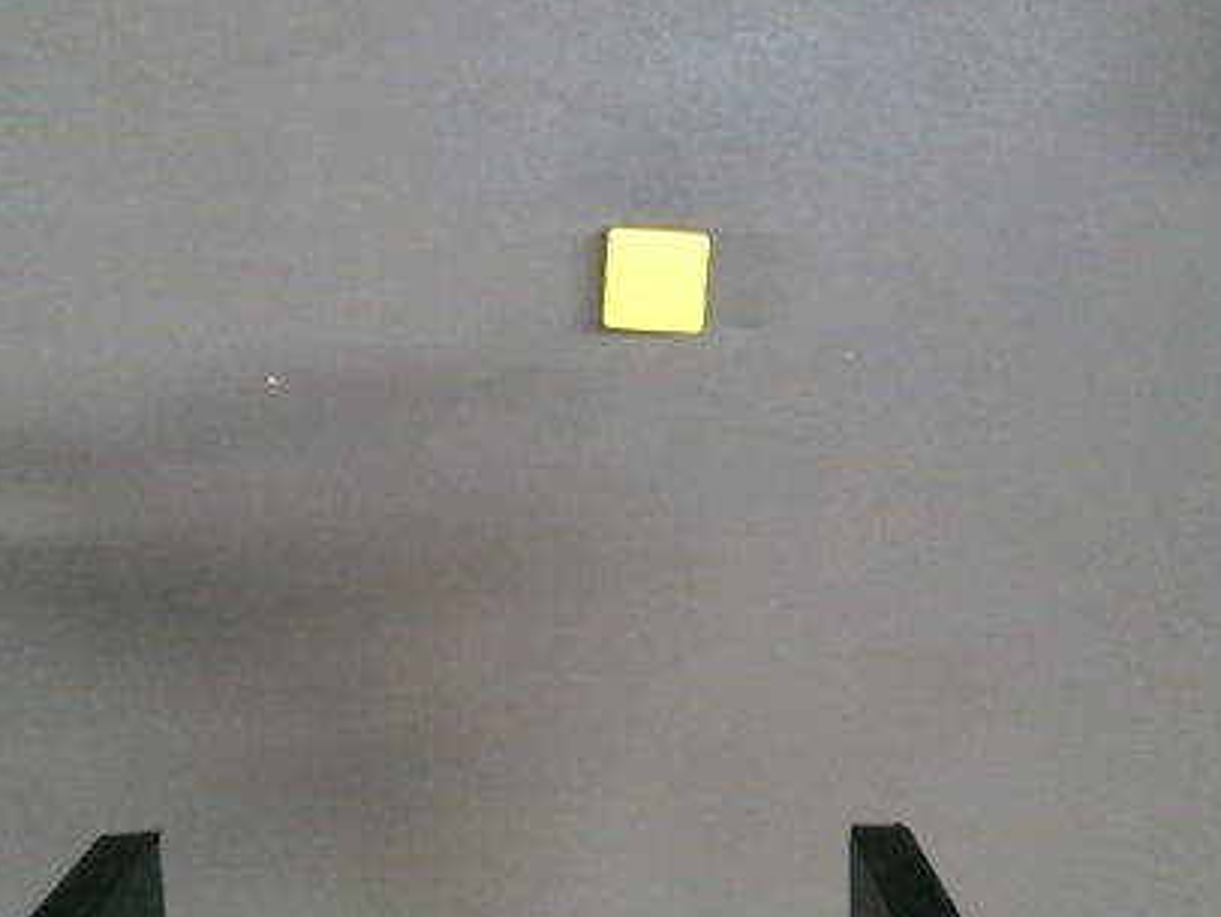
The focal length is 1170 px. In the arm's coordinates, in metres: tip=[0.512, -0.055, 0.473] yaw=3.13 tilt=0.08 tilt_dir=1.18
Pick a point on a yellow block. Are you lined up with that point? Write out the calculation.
Yellow block: at (654, 269)
Spot straight below the gripper: (581, 369)
Offset right in the image ≈ 0.037 m
Offset up in the image ≈ 0.056 m
Image right, in the arm's axes = (cos(yaw), sin(yaw)) = (cos(3.13), sin(3.13)) = (-1.000, 0.012)
Image up, in the arm's axes = (-sin(yaw), cos(yaw)) = (-0.012, -1.000)
Move = offset right * image right + offset up * image up = 0.037 * (-1.000, 0.012) + 0.056 * (-0.012, -1.000) = (-0.038, -0.056) m
Goal = tip + move = (0.512, -0.055) + (-0.038, -0.056) = (0.474, -0.111) m
Distance to move = sqrt((-0.038)^2 + (-0.056)^2) = 0.068 m
Lined up (within 0.02 m)? 0.068 >= 0.02, so no
